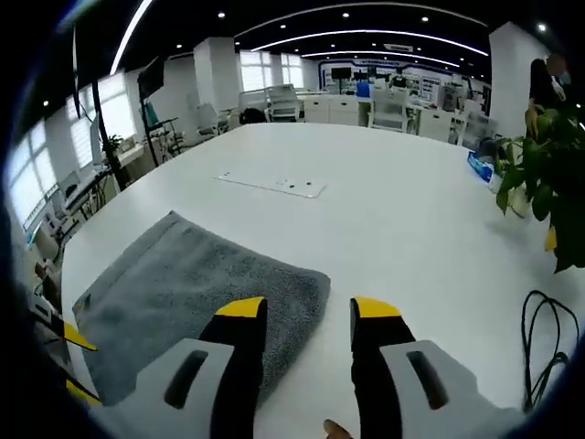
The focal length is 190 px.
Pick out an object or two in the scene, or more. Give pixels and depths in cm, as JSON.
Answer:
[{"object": "white table", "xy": [384, 210], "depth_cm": 30.2}]

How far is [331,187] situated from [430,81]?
22.311 feet

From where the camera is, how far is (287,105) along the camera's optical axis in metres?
2.525

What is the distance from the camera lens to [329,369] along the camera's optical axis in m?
0.131

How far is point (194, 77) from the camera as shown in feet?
11.307

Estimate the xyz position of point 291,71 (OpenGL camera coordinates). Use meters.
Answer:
(-0.410, 4.870, -5.326)

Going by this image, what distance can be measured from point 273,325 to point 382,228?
0.654 ft

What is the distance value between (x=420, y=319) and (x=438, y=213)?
8.09 inches

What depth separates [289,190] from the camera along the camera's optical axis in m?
0.374

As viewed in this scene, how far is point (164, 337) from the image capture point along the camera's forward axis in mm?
147

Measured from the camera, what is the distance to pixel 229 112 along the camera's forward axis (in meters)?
3.274

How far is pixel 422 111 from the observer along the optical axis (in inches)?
69.77

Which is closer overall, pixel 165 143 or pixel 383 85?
pixel 165 143

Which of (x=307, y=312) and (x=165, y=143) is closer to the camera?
(x=307, y=312)

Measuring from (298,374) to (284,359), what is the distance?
1.9 cm

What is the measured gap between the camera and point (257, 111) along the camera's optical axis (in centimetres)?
232.3

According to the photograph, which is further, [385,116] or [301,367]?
[385,116]

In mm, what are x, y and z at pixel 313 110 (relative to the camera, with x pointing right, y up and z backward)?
(141, 1470, -2466)
